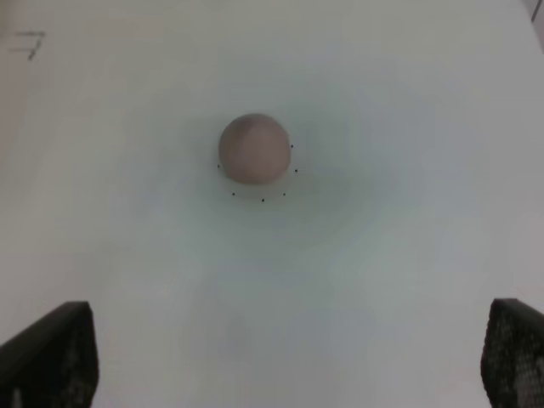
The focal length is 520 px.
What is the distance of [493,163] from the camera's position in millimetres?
492

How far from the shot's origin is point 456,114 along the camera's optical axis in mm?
527

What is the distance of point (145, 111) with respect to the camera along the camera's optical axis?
1.724ft

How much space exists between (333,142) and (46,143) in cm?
27.7

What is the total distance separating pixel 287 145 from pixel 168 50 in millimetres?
206

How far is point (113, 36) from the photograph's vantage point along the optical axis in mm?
591

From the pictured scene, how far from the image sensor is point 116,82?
1.804 ft

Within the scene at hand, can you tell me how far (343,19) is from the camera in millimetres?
612

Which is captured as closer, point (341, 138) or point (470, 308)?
point (470, 308)

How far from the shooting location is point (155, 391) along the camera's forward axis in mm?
374

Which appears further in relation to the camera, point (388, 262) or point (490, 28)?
point (490, 28)

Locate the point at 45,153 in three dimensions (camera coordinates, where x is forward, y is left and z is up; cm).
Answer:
(49.5, 21.6, 4.9)

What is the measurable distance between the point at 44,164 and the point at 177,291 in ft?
0.614

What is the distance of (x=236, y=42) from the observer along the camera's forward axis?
23.14 inches

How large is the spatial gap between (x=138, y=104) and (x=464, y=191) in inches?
12.94

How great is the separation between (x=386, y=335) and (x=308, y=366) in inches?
2.55

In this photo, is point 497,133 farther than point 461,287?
Yes

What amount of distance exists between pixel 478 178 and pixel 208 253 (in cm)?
25.7

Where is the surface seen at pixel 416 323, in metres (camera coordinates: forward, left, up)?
(0.403, -0.110, -0.092)

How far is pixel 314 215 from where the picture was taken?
458 millimetres

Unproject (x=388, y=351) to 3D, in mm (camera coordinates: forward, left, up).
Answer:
(391, -86, -110)
